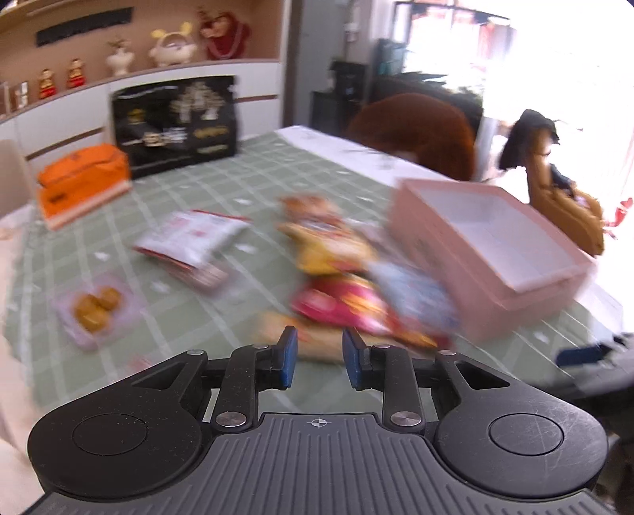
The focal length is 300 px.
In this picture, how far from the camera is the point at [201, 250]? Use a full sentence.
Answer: The camera's distance to the point at [201, 250] comes out to 264 mm.
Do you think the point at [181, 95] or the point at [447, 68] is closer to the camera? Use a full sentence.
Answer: Between the point at [181, 95] and the point at [447, 68], the lens is nearest to the point at [181, 95].
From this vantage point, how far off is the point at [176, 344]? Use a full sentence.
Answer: Looking through the camera, the point at [176, 344] is about 205 mm away.
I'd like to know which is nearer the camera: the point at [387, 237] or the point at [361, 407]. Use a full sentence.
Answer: Weighing the point at [387, 237] against the point at [361, 407] for camera distance, the nearer is the point at [361, 407].
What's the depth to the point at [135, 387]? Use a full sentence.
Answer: The camera depth at the point at [135, 387] is 64 mm.
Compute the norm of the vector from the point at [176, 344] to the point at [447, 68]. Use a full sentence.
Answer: Going straight from the point at [176, 344] to the point at [447, 68] covers 2474 mm.
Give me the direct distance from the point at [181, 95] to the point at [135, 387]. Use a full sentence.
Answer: The point at [181, 95] and the point at [135, 387] sit about 514 mm from each other.
